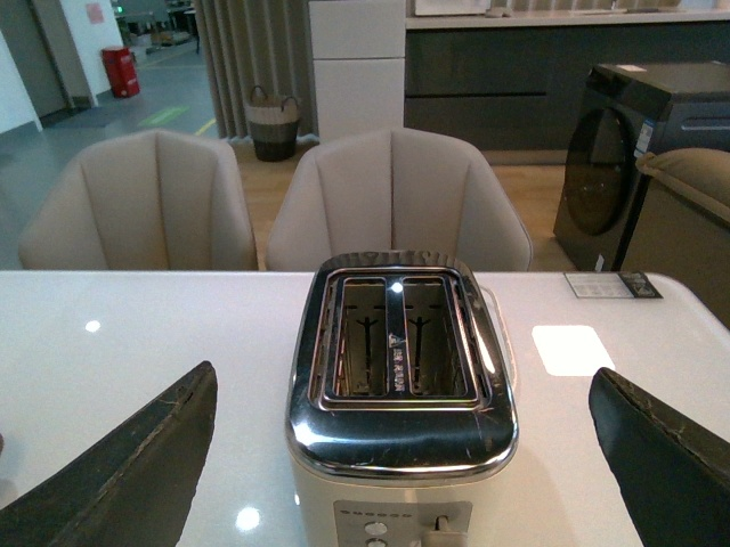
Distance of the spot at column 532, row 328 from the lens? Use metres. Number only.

0.649

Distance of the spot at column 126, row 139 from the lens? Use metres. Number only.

0.920

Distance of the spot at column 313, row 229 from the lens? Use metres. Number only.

0.857

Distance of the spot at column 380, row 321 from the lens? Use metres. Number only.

0.419

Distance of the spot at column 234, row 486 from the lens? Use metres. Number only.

0.447

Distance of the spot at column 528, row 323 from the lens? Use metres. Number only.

0.662

